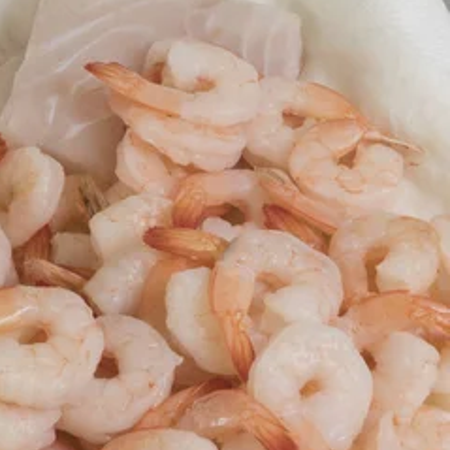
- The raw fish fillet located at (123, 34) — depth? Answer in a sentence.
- Its depth is about 659 mm.
